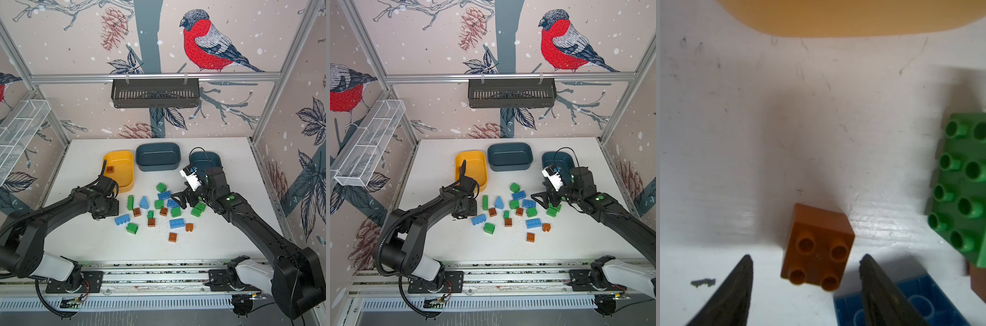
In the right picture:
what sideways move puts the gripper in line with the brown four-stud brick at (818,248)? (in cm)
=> 0.7 cm to the right.
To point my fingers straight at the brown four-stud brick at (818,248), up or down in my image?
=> Up.
